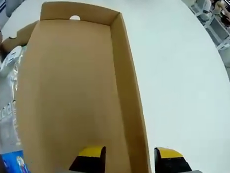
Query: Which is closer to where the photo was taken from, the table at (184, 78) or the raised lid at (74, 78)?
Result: It looks like the raised lid is nearer.
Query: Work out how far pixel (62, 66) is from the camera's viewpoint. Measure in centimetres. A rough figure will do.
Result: About 13 cm from the camera.
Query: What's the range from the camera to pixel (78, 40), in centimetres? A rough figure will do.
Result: 15 cm, roughly.
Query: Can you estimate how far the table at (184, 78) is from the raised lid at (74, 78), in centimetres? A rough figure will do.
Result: ~25 cm
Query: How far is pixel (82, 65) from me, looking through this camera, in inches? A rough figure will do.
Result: Looks like 6 in.
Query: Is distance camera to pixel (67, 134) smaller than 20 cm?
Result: yes
